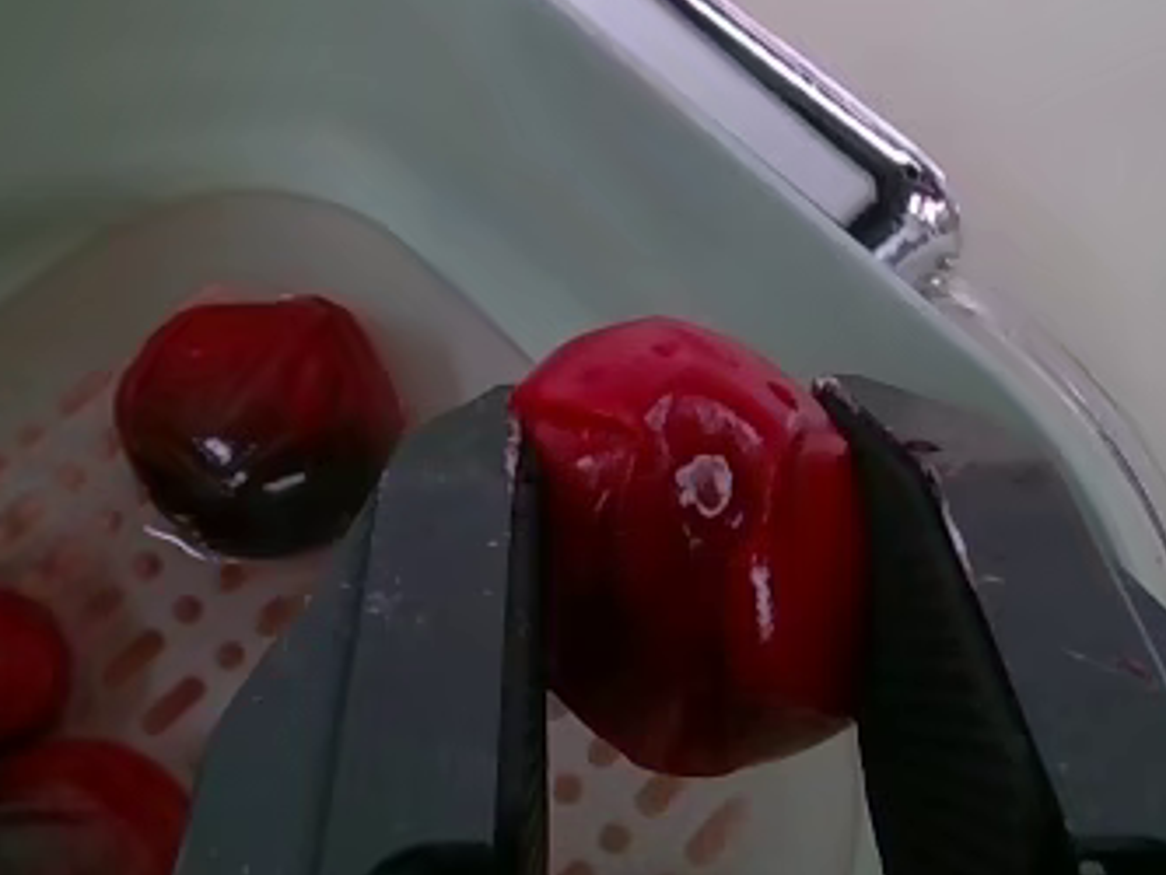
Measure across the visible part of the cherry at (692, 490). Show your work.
True size ≈ 2.8 cm
Endpoints: (669, 320), (731, 770)
Apparent size = √((731 − 669)² + (770 − 320)²) = 454 px
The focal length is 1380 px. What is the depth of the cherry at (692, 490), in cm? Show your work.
Distance from the camera = focal length × true size ÷ apparent size = 1380 × 2.8 ÷ 454 = 8.5 cm
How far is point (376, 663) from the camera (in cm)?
6.5
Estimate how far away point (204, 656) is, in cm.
16.6
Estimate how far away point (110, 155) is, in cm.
16.9
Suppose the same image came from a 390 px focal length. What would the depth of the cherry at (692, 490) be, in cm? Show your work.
Distance from the camera = focal length × true size ÷ apparent size = 390 × 2.8 ÷ 454 = 2.4 cm
